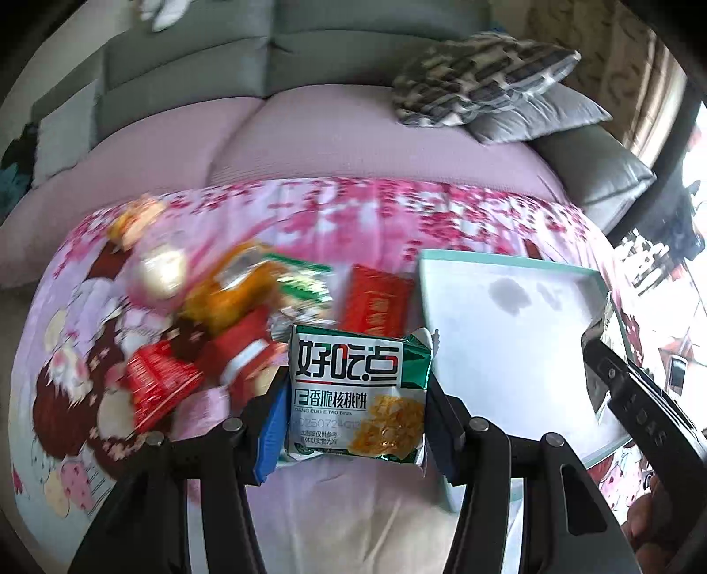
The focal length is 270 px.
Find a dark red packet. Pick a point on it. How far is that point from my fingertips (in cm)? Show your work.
Where the fingertips would meet: pixel (351, 374), depth ≈ 13.1 cm
Dark red packet: pixel (379, 296), depth ≈ 24.6 cm
Forward = object depth − fingertip depth = 24.6 − 13.1 = 11.5 cm
Right of the fingertips ≈ 2.5 cm
Down from the fingertips ≈ -4.2 cm
Distance = √(forward² + right² + down²) = √(11.5² + 2.5² + (-4.2)²) = 12.5 cm
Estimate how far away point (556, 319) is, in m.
0.251
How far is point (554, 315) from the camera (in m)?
0.253
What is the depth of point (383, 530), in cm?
15.1
